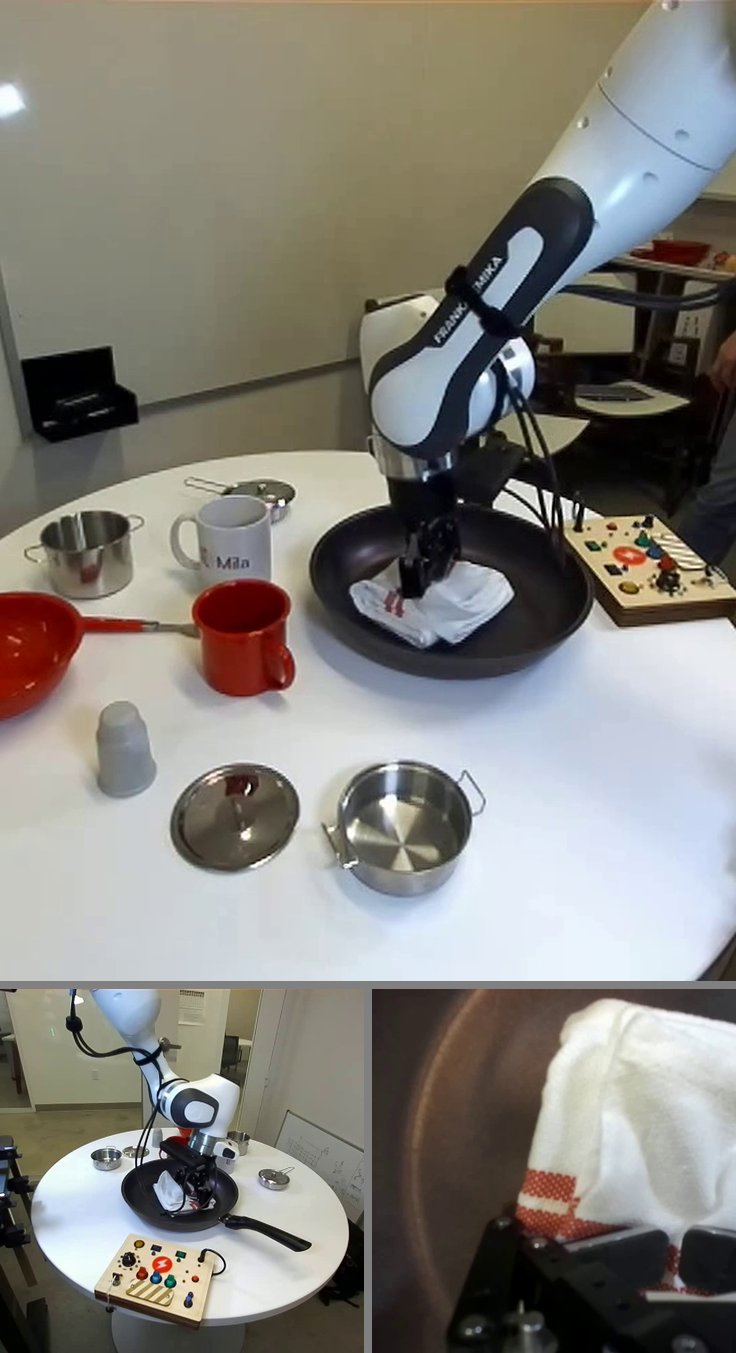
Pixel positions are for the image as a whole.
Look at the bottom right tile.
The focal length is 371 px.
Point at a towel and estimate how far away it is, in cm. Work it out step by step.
Location: (717, 1115)
Opposite edges: (713, 1225), (724, 1022)
Size in pixels = sqrt((724 - 713)^2 + (1225 - 1022)^2) = 203 px
Actual size ≈ 7.1 cm
Distance = focal length * actual size / size in pixels = 371 * 7.1 / 203 = 13.0 cm
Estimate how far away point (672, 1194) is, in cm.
13.2
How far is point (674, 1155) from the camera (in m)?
0.130
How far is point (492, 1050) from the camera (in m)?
0.144
